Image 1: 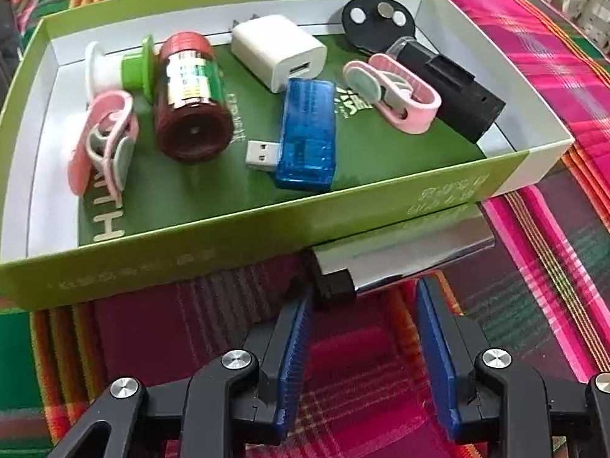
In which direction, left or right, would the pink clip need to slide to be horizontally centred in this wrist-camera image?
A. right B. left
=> B
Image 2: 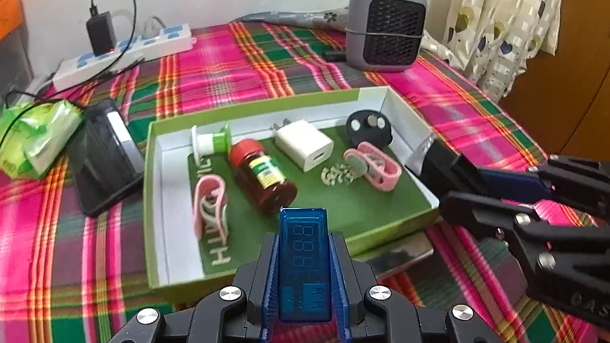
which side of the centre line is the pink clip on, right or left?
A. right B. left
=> B
